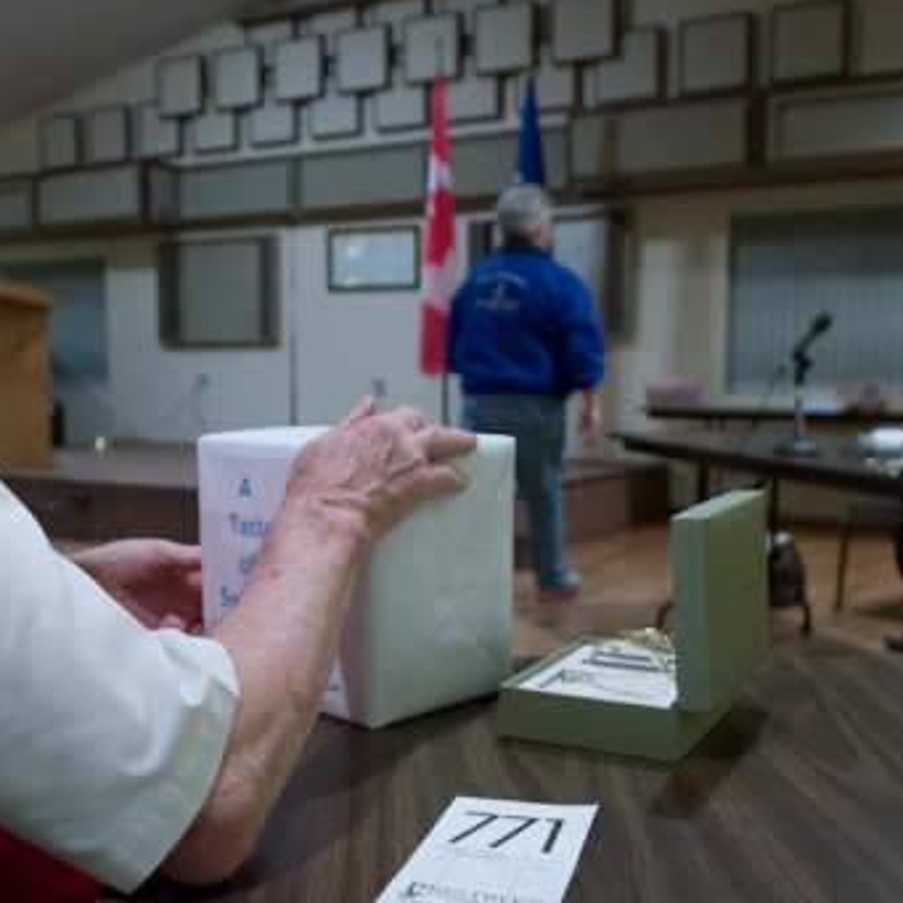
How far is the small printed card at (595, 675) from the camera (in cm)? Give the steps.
Endpoints: (521, 680), (676, 700)
Real size: about 14.1 cm
Size in the image = sqrt((676 - 521)^2 + (700 - 680)^2) = 156 px
Focal length: about 1160 px
Distance = focal length * real size / size in the image = 1160 * 14.1 / 156 = 104.8 cm
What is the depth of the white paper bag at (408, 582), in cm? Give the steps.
Endpoints: (202, 578), (513, 578)
Real size: about 26.8 cm
Size in the image = 513 - 202 = 311 px
Distance = focal length * real size / size in the image = 1160 * 26.8 / 311 = 100.0 cm
